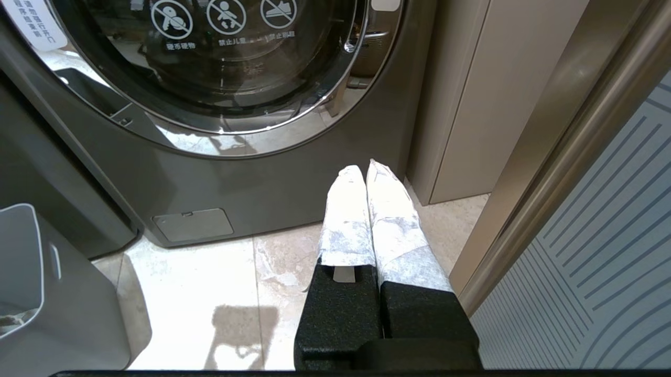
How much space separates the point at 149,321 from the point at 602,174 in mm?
860

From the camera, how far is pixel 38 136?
0.607m

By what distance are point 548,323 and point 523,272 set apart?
0.063 metres

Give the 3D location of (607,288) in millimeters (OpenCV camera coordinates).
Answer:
(245, 89, 302)

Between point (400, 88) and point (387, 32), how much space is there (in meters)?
0.120

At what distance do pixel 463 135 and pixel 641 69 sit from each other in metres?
0.594

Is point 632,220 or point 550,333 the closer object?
point 632,220

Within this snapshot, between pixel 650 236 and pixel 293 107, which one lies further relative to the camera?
pixel 293 107

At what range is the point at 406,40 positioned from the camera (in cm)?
56.8

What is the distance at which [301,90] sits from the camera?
0.596 metres

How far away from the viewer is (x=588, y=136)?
19.8 centimetres

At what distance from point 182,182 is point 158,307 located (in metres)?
0.314

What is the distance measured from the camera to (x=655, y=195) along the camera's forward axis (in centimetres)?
24.5

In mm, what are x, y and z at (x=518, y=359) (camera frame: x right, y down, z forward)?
(258, 242, 475)

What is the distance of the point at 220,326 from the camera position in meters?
0.747

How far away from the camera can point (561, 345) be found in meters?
0.383

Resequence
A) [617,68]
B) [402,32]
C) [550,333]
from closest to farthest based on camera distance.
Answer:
[617,68], [550,333], [402,32]

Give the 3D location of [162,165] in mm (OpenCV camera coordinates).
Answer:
(-339, -47, 651)

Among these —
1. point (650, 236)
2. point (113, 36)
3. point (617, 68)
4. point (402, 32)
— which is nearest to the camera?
point (617, 68)

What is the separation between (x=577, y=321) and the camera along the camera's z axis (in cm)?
35.1

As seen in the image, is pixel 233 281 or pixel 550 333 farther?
pixel 233 281

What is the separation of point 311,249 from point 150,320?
40.1 centimetres

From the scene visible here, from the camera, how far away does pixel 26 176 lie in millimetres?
634
